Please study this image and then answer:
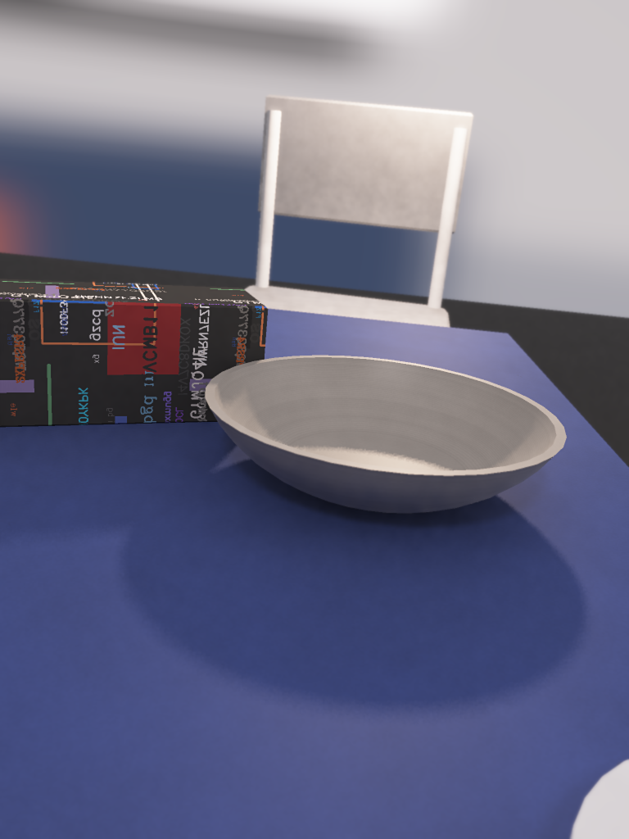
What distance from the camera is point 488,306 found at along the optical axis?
4.471 metres

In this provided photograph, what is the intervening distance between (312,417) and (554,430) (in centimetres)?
8.8

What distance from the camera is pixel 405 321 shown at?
4.656 feet

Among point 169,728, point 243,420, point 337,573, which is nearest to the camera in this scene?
point 169,728

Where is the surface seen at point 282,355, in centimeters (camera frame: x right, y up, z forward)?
(-1.7, 3.4, 39.0)

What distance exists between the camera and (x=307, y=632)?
16.4 cm

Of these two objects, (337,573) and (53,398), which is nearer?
(337,573)

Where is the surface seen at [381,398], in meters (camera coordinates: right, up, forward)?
(0.026, 0.008, 0.289)

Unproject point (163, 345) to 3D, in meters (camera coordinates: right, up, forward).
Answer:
(-0.055, 0.027, 0.268)

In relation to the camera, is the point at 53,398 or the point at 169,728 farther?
the point at 53,398

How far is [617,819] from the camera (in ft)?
0.328

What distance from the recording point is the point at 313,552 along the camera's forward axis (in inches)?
7.80

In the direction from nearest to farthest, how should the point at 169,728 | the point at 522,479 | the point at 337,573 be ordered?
the point at 169,728
the point at 337,573
the point at 522,479

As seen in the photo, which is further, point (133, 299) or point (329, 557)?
point (133, 299)

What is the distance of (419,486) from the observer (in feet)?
0.631

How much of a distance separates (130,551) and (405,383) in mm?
139

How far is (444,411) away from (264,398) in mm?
69

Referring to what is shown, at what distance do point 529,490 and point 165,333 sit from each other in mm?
139

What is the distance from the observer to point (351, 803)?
122 mm

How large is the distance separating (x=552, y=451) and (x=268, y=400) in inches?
4.07

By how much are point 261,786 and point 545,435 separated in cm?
15.2

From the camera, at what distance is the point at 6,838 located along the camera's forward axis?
0.360ft

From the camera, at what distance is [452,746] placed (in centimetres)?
13.6
